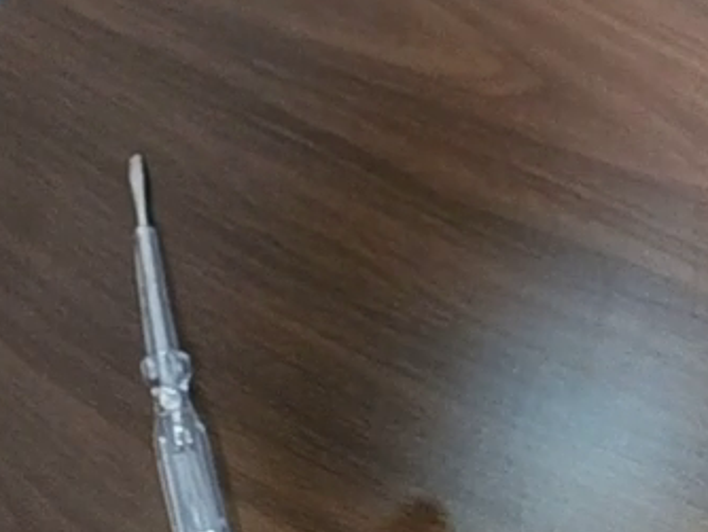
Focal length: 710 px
the depth at the surface at (335, 403)? (in millimeters) Approx. 188 millimeters
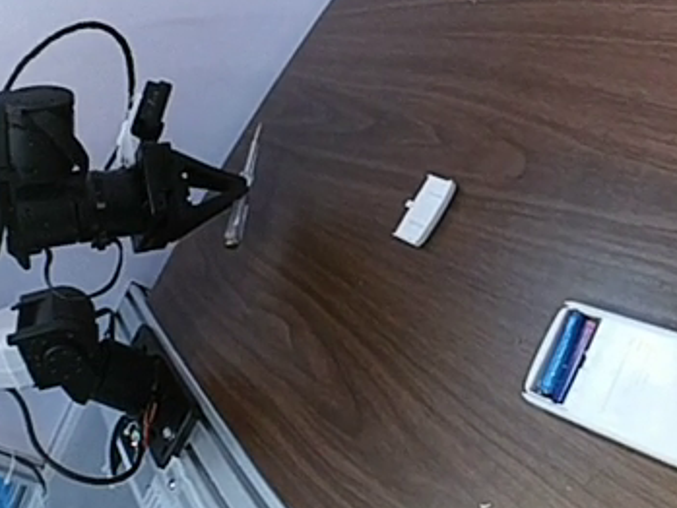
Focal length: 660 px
the depth at the surface at (418, 59)? (in millimeters) Approx. 544 millimeters
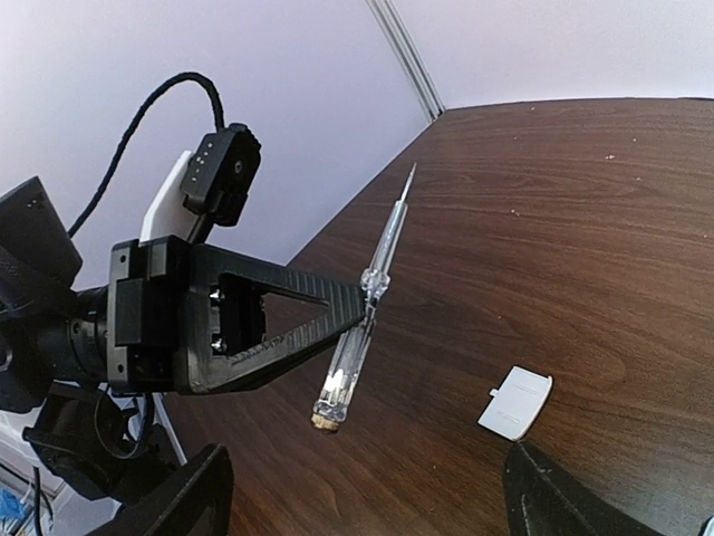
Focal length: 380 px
the depth at the surface at (370, 467)? (in millimeters) Approx. 246 millimeters
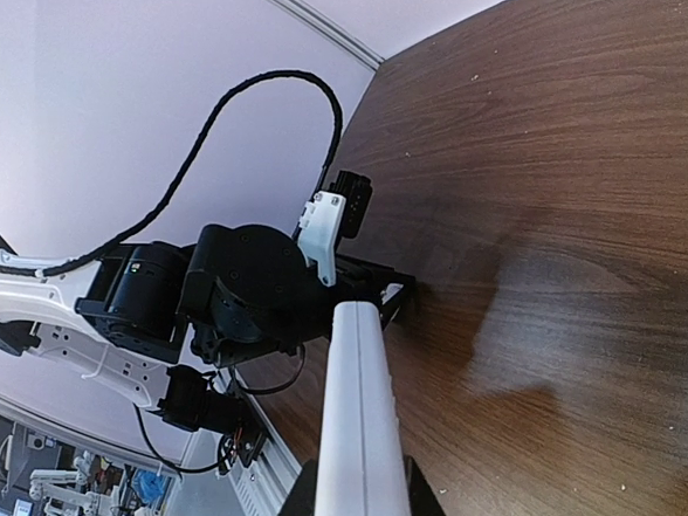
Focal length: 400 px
the depth at the surface at (39, 286)? (in millimeters) Approx. 265 millimeters
